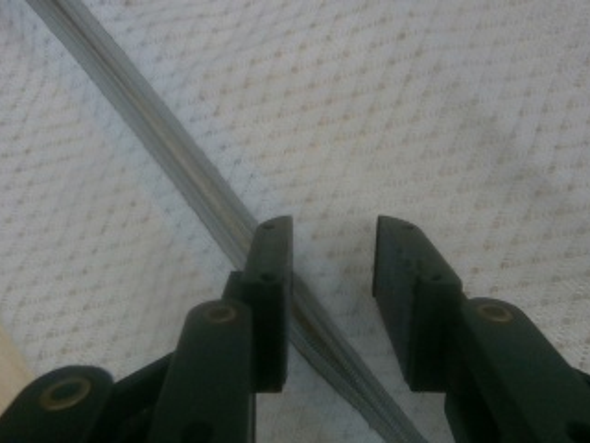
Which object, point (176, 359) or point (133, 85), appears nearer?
point (176, 359)

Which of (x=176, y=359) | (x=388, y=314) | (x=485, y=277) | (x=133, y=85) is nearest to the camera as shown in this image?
(x=176, y=359)

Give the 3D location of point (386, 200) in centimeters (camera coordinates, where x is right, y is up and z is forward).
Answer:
(2.7, 0.6, 11.7)

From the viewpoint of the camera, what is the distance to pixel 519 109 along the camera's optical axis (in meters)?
0.110

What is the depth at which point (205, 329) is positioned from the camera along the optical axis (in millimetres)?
66

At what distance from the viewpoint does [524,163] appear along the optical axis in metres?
0.109

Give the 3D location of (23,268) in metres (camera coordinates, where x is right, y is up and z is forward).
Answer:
(-0.089, -0.015, 0.131)

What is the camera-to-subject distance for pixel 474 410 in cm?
6.1

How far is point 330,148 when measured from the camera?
0.120 meters

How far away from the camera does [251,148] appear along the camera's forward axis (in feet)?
0.406

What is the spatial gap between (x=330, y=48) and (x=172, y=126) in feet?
0.180

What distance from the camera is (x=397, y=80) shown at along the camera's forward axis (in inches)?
4.62

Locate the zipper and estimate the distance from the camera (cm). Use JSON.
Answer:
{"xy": [185, 170], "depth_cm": 12.7}

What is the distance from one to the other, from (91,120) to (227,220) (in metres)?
0.060

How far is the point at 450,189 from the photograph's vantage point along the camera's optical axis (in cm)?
11.4

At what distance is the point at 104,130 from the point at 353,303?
9.8cm

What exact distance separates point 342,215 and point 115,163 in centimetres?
7.6
